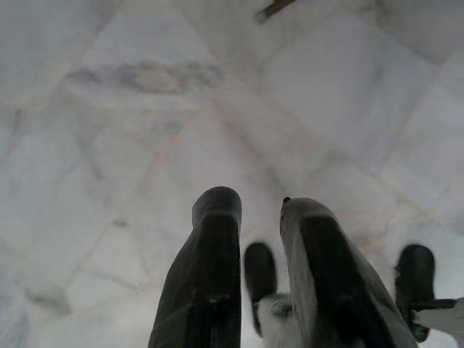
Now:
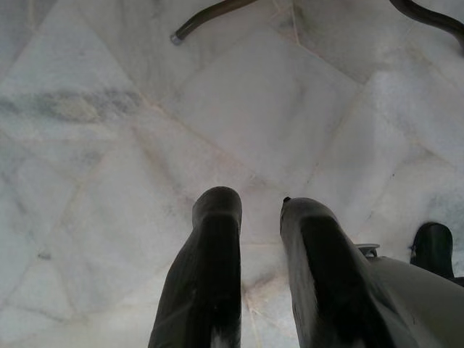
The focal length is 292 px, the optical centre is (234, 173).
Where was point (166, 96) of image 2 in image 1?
[248, 71]
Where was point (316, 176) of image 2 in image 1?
[394, 151]
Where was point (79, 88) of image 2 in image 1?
[161, 61]
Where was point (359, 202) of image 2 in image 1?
[435, 177]
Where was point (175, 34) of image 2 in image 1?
[261, 12]
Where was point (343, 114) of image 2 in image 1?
[419, 94]
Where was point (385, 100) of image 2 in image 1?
[460, 82]
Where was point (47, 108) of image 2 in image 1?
[128, 78]
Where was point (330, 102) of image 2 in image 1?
[408, 82]
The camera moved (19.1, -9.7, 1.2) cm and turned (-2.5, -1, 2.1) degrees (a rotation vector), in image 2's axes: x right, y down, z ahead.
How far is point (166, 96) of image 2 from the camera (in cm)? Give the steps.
Same point in image 1: (248, 71)
Lens distortion: small
Corrected for the turn = (248, 71) rotated by (2.5, 1, -2.1) degrees = (249, 56)
Disparity in x = 249 - 166 = 83 px
Pixels from centre = 249 - 234 = 15 px
Depth = (focal length * move right - pixels from centre * move ahead) / disparity = (292 * 19.1 - 15 * 1.2) / 83 = (5577.2 - 18) / 83 = 5559.2 / 83 = 67.0 cm
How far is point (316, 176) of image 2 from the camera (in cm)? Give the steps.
Same point in image 1: (394, 151)
Lens distortion: small
Corrected for the turn = (394, 151) rotated by (2.5, 1, -2.1) degrees = (400, 132)
Disparity in x = 400 - 316 = 84 px
Pixels from centre = 400 - 234 = 166 px
Depth = (focal length * move right - pixels from centre * move ahead) / disparity = (292 * 19.1 - 166 * 1.2) / 84 = (5577.2 - 199.2) / 84 = 5378 / 84 = 64.0 cm
